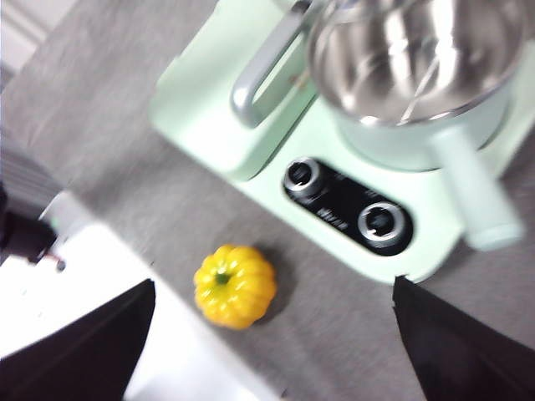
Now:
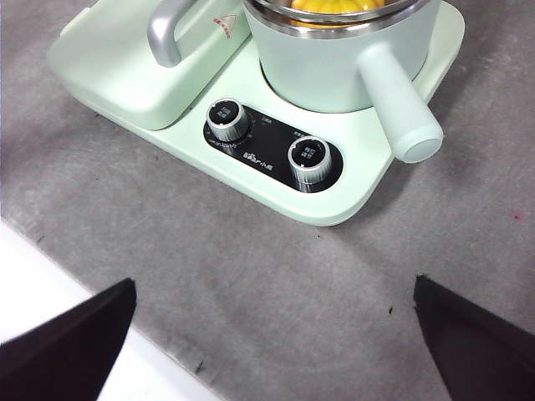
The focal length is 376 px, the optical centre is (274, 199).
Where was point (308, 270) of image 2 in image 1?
[381, 317]
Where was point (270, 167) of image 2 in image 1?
[344, 225]
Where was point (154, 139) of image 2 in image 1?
[238, 187]
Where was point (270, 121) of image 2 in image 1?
[343, 179]
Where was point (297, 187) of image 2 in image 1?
[370, 248]
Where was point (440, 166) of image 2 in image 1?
[524, 218]
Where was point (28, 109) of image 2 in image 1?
[133, 141]
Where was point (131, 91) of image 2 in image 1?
[218, 151]
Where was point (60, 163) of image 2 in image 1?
[163, 195]
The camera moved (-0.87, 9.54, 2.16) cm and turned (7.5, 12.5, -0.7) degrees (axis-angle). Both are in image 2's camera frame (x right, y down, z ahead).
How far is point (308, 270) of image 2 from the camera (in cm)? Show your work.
In image 1: (381, 317)
Lens distortion: small
With the camera's turn undone = (381, 317) rotated by (-7.5, -12.5, 0.7) degrees = (298, 369)
Shift in y = 369 - 270 = 99 px
Pixels from centre = 369 - 199 = 170 px
Depth = (focal length · move down - pixels from centre · move ahead) / shift = (376 · 9.54 - 170 · 2.16) / 99 = (3587.04 - 367.2) / 99 = 3219.84 / 99 = 32.5 cm
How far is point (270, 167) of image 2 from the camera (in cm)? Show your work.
In image 1: (344, 225)
Lens distortion: small
With the camera's turn undone = (344, 225) rotated by (-7.5, -12.5, 0.7) degrees = (261, 275)
Shift in y = 275 - 167 = 108 px
Pixels from centre = 275 - 199 = 76 px
Depth = (focal length · move down - pixels from centre · move ahead) / shift = (376 · 9.54 - 76 · 2.16) / 108 = (3587.04 - 164.16) / 108 = 3422.88 / 108 = 31.7 cm
